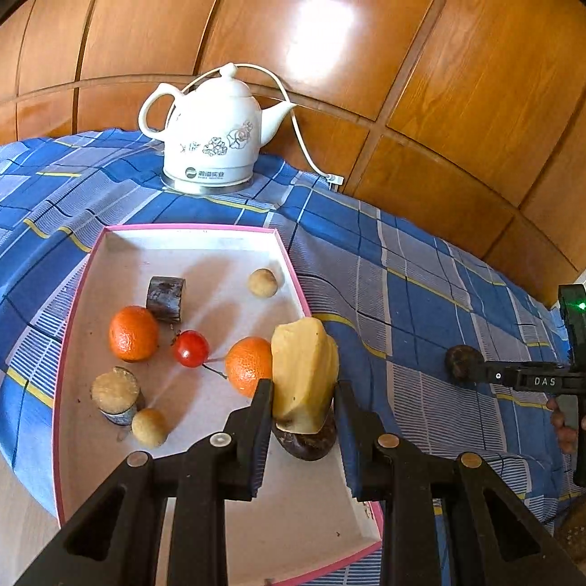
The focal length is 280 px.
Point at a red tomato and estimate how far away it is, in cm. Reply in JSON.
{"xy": [190, 348], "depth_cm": 17.7}
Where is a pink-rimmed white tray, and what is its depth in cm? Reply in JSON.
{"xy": [196, 227], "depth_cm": 25.4}
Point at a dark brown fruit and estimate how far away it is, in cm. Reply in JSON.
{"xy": [307, 444], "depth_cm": 15.5}
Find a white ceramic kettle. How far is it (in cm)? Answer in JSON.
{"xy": [214, 135], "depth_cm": 29.5}
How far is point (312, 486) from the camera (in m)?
0.160
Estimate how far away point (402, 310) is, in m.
0.328
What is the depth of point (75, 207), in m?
0.253
